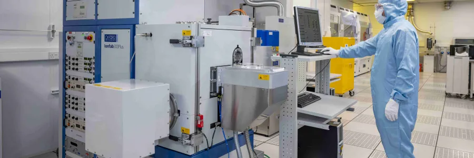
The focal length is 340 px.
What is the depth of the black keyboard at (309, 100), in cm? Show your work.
Edges: (297, 106), (319, 96)
True size ≈ 18.6 cm
Apparent size = √((319 − 297)² + (106 − 96)²) = 24 px
Distance from the camera = focal length × true size ÷ apparent size = 340 × 18.6 ÷ 24 = 263.5 cm
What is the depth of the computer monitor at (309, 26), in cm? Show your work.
Edges: (306, 7), (310, 46)
True size ≈ 31.7 cm
Apparent size = √((310 − 306)² + (46 − 7)²) = 39 px
Distance from the camera = focal length × true size ÷ apparent size = 340 × 31.7 ÷ 39 = 276.4 cm
